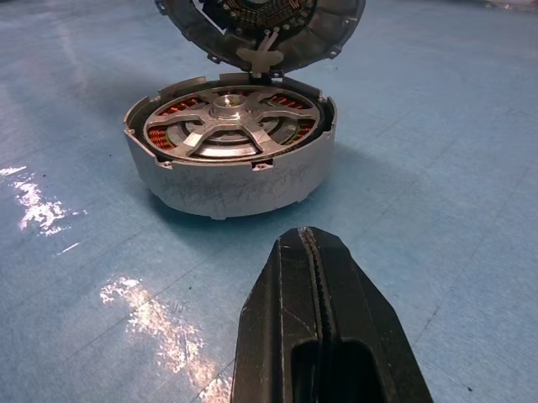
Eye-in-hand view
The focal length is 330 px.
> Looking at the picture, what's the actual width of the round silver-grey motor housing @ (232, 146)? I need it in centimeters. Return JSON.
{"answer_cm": 9.7}
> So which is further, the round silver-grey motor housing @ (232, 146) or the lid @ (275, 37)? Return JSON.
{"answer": "lid"}
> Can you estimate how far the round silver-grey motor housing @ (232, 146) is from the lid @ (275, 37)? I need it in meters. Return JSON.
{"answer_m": 0.069}
